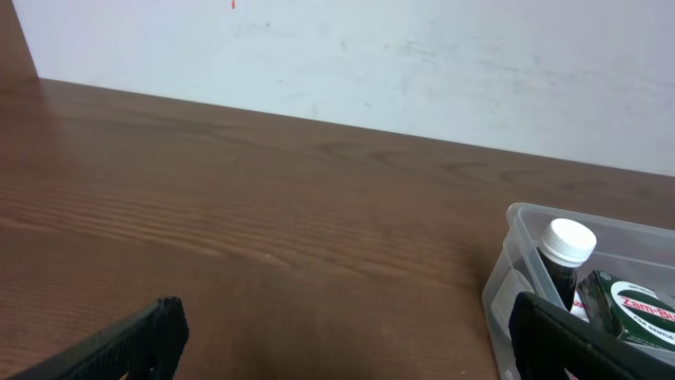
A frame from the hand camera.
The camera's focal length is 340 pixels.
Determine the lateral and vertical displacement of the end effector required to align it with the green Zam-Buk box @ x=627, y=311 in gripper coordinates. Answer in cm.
20.7cm to the right, 11.4cm down
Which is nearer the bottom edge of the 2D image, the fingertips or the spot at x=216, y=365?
the spot at x=216, y=365
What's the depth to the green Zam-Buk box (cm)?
~24.5cm
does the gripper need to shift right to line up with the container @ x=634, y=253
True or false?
true
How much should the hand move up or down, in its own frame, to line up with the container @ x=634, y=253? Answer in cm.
10.6cm down
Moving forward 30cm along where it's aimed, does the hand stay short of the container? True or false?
false
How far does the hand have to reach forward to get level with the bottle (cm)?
~11.9cm
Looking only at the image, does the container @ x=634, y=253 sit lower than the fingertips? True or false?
false
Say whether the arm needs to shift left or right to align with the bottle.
right
